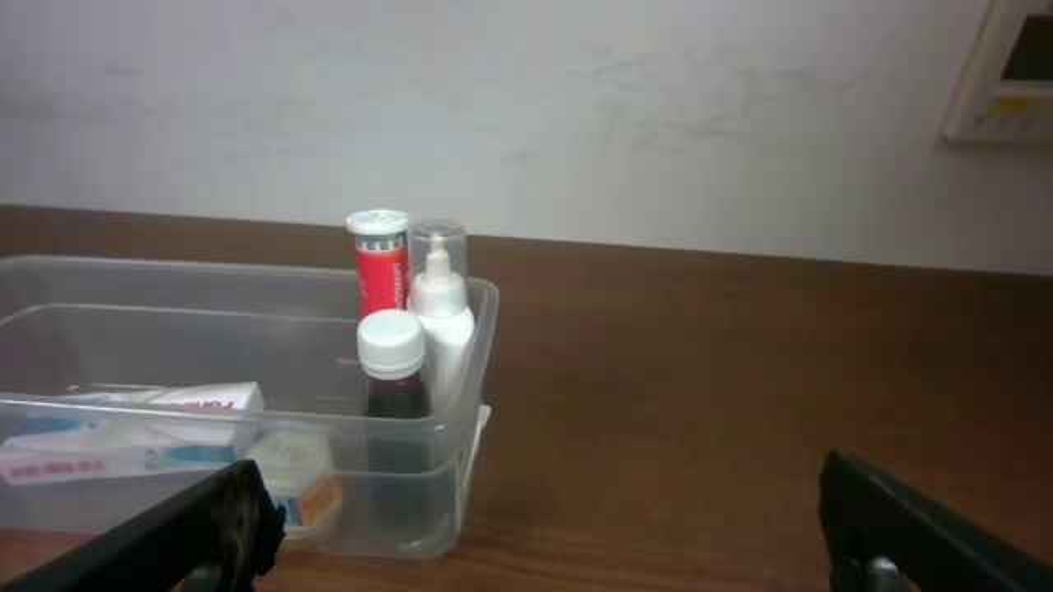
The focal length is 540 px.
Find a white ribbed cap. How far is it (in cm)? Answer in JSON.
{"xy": [374, 222], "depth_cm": 29.0}
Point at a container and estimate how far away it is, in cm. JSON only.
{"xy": [111, 323], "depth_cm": 35.5}
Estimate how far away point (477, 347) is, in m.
0.271
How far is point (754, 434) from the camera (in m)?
0.354
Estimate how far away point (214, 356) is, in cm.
36.3
